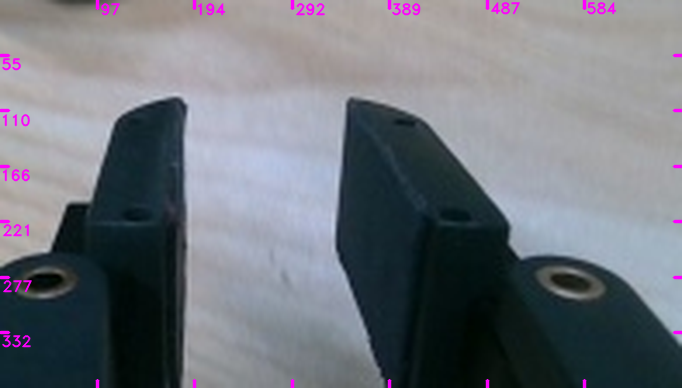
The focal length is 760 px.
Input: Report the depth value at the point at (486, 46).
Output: ~6.4 in.
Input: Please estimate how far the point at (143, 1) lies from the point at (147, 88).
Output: ~1.0 in.
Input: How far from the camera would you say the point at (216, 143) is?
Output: ~6.0 in.
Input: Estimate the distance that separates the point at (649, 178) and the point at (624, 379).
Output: ~3.6 in.
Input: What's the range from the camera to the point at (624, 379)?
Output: ~2.5 in.
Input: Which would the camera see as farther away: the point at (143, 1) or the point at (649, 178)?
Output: The point at (143, 1).
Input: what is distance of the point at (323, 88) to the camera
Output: ~6.2 in.
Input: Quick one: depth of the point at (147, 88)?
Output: ~6.3 in.
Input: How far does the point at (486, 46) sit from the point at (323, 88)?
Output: ~1.4 in.
